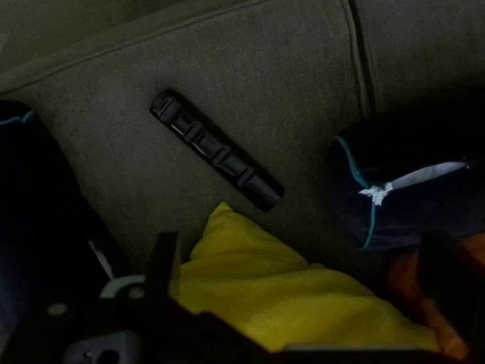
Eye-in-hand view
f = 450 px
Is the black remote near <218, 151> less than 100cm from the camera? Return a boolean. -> true
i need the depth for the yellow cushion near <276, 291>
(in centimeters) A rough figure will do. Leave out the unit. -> 53
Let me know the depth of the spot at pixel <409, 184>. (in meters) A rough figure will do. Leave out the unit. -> 0.51
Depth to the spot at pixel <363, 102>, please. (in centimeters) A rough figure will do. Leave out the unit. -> 64
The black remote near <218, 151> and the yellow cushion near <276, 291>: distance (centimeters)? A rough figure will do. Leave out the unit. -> 20
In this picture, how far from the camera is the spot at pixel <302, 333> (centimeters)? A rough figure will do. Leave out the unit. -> 51
